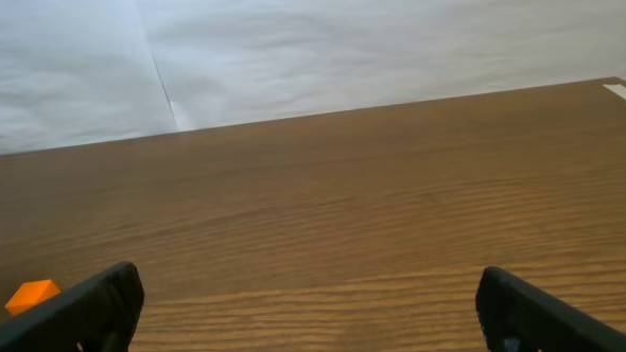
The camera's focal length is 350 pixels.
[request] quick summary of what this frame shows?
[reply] A brown wood-grain surface with a pale backdrop behind it, two dark gripper fingers at the bottom corners and a small orange block at the left.
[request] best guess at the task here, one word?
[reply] Picking
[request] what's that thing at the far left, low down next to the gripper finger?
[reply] It's a small orange block.
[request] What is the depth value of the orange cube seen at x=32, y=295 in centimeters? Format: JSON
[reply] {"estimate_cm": 30.3}
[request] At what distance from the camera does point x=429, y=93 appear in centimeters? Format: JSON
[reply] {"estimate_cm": 62.4}
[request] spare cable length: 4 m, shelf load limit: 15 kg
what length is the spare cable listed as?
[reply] 4 m
